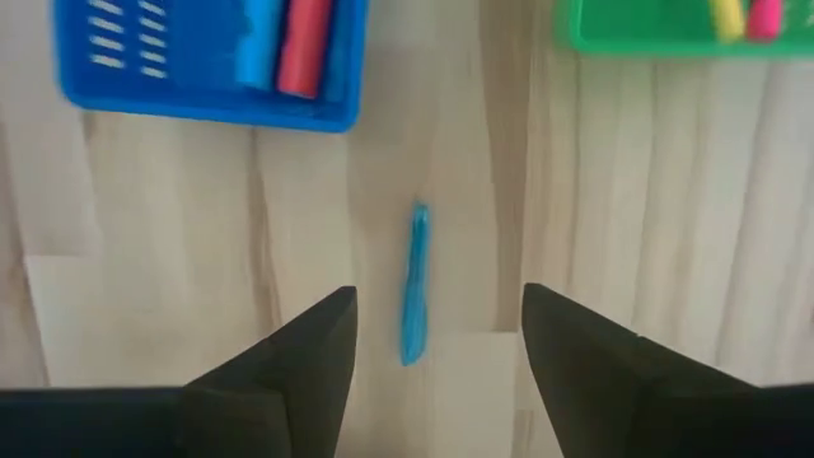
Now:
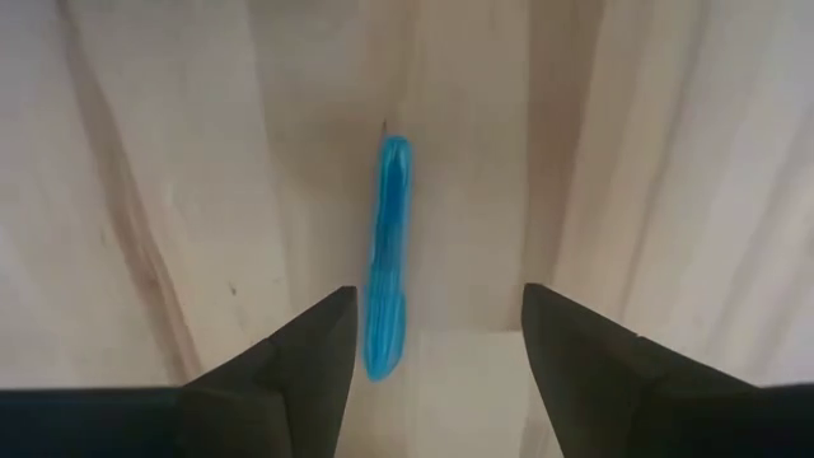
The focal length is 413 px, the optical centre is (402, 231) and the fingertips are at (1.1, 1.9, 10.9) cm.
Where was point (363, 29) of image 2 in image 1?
[406, 147]
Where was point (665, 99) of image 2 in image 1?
[571, 179]
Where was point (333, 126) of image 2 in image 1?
[387, 197]
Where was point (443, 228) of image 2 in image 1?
[450, 256]
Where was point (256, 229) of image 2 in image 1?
[336, 257]
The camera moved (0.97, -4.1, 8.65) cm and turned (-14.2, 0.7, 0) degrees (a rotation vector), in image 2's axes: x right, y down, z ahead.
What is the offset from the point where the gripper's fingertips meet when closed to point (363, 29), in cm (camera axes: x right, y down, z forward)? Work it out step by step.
In image 1: (406, 147)
Lens distortion: small
Without the rotation = (406, 147) rotated by (14.2, -0.7, 0) degrees = (401, 32)
Parallax in x = 401 − 363 = 38 px
Pixels from centre = 401 − 402 = -1 px
Depth = (focal length × move right − pixels from centre × move ahead) / parallax = (413 × 0.97 − (-1) × 8.65) / 38 = (400.61 − (-8.65)) / 38 = 409.26 / 38 = 10.8 cm
Right of the camera = (x − centre x) × depth / focal length = (363 − 402) × 10.8 / 413 = -1.0 cm
Down from the camera = (y − centre y) × depth / focal length = (29 − 231) × 10.8 / 413 = -5.3 cm
From the fingertips = (right, down, depth) − fingertips = (-1.0, -5.3, 10.8) − (1.1, 1.9, 10.9) = (-2.1, -7.2, -0.1) cm
Is that point where the fingertips would close? no
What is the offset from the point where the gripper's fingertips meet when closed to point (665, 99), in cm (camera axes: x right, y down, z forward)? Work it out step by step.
In image 1: (571, 179)
Lens distortion: small
Without the rotation = (571, 179) rotated by (14.2, -0.7, 0) degrees = (576, 70)
Parallax in x = 576 − 665 = -89 px
Pixels from centre = 576 − 402 = 174 px
Depth = (focal length × move right − pixels from centre × move ahead) / parallax = (413 × 0.97 − 174 × 8.65) / (-89) = (400.61 − 1505.1) / (-89) = -1104.49 / (-89) = 12.4 cm
Right of the camera = (x − centre x) × depth / focal length = (665 − 402) × 12.4 / 413 = 7.9 cm
Down from the camera = (y − centre y) × depth / focal length = (99 − 231) × 12.4 / 413 = -4.0 cm
From the fingertips = (right, down, depth) − fingertips = (7.9, -4.0, 12.4) − (1.1, 1.9, 10.9) = (6.8, -5.9, 1.5) cm
Is that point where the fingertips would close? no
